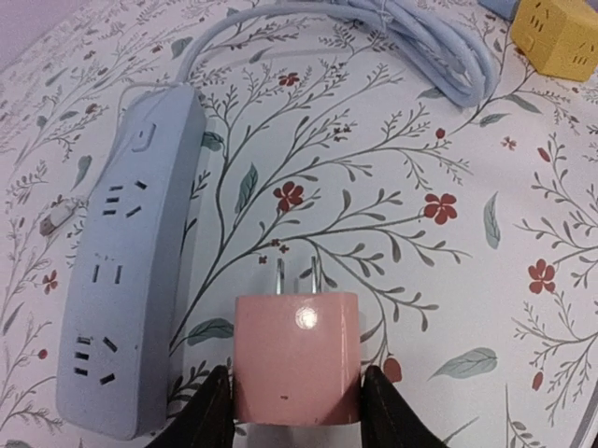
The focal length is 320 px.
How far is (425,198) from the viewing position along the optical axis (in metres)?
0.14

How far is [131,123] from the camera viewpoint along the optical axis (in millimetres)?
151

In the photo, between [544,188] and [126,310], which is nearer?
[126,310]

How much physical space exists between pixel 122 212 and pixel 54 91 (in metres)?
0.23

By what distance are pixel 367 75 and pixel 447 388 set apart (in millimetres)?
182

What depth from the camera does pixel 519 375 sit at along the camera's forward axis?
0.10m

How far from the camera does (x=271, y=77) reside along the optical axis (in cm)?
19.5

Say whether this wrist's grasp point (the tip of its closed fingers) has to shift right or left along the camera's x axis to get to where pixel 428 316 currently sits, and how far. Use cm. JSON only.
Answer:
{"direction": "right", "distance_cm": 5.5}

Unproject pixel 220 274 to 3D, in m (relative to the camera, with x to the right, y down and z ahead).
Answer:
(-0.033, 0.025, 0.138)

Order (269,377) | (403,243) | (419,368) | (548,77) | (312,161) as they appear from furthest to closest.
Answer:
(548,77)
(312,161)
(403,243)
(419,368)
(269,377)

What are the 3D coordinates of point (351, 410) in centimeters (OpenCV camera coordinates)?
(1.6, 5.6, 8.1)

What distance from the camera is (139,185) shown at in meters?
0.13

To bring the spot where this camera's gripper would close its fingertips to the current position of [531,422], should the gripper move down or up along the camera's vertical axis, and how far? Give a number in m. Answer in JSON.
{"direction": "down", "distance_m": 0.035}

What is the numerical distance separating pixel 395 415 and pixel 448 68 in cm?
20.0

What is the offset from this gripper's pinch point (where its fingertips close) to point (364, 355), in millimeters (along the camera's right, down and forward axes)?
(27, 1, 25)

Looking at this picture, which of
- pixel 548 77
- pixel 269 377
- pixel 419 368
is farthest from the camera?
pixel 548 77

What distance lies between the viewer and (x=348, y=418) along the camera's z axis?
0.08 metres

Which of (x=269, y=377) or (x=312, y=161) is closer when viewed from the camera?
(x=269, y=377)

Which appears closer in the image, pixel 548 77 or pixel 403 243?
pixel 403 243

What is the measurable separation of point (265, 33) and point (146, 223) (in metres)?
0.18

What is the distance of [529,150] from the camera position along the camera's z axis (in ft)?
0.50

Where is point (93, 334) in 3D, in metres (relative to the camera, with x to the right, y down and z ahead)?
(-0.079, 0.045, 0.102)

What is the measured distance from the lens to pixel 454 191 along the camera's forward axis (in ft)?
0.48

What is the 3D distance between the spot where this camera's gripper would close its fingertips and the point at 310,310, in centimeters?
2.5

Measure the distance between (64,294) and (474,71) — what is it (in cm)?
25.0

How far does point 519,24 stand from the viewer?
0.19 metres

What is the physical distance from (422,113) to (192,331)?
0.17 metres
